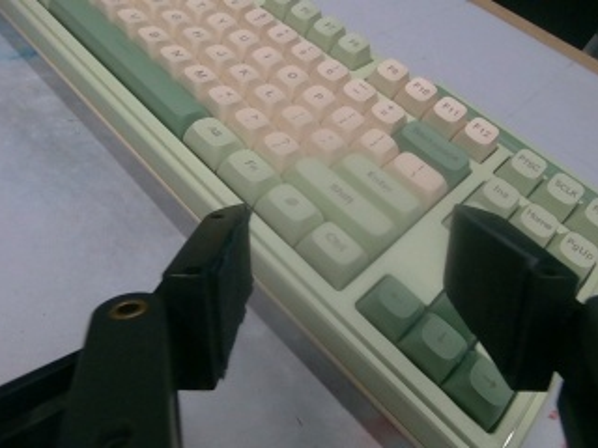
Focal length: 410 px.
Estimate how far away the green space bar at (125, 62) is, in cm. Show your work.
Physical size ≈ 1.7 cm
Edge pixels: (113, 74), (139, 49)
Apparent size = √((139 − 113)² + (74 − 49)²) = 36 px
Depth = focal length × physical size / apparent size = 410 × 1.7 / 36 = 19.4 cm
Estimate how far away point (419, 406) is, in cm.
12.6
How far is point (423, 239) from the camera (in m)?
0.164
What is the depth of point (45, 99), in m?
0.199
